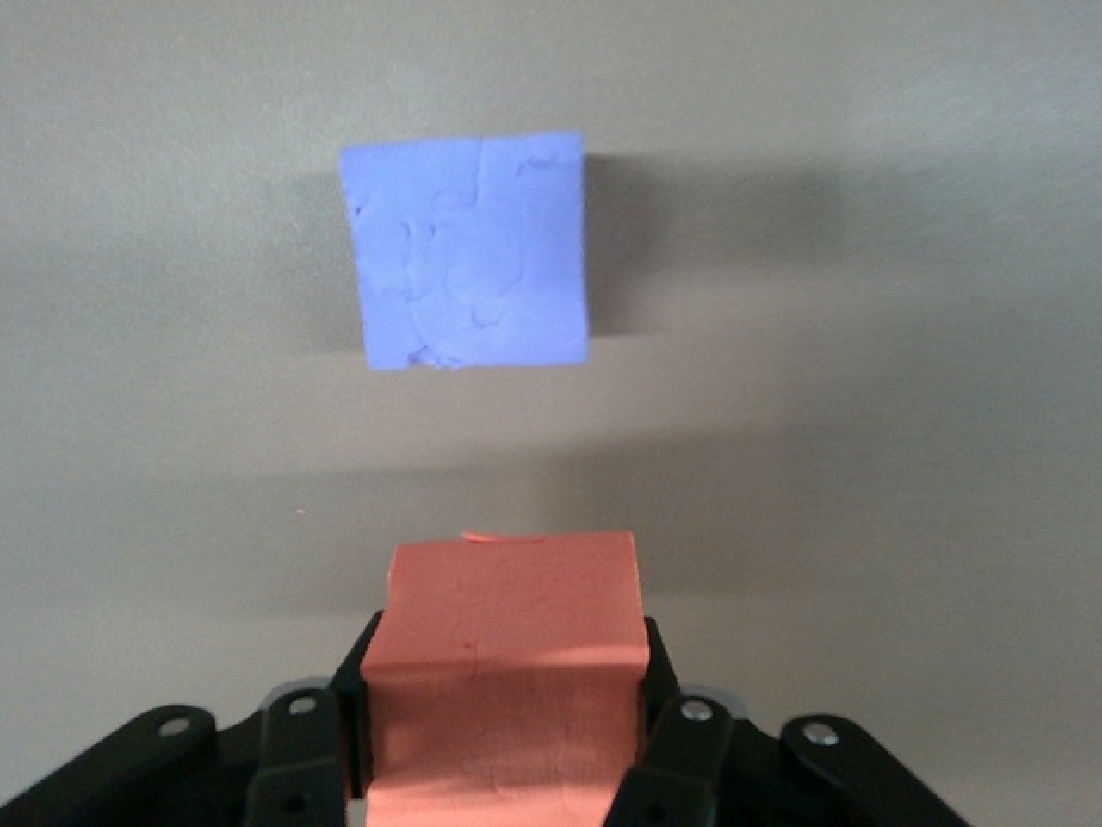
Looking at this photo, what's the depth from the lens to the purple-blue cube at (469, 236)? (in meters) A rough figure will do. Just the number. 0.17
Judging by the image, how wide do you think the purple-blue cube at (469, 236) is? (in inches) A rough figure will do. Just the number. 2
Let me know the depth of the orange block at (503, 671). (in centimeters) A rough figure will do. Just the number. 12
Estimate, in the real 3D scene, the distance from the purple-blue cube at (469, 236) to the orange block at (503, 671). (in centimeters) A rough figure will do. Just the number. 10
